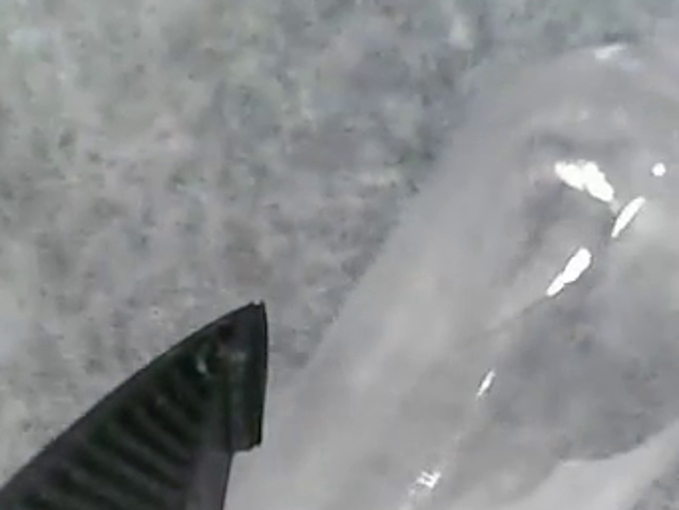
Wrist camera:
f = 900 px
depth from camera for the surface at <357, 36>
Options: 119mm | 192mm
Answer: 119mm
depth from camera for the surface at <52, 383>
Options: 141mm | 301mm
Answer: 141mm
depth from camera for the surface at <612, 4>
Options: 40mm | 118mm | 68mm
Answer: 118mm
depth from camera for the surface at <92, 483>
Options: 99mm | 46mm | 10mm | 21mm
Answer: 99mm
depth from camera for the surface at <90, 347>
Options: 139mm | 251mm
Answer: 139mm
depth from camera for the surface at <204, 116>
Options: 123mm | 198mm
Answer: 123mm
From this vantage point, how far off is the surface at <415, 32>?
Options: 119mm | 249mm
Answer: 119mm
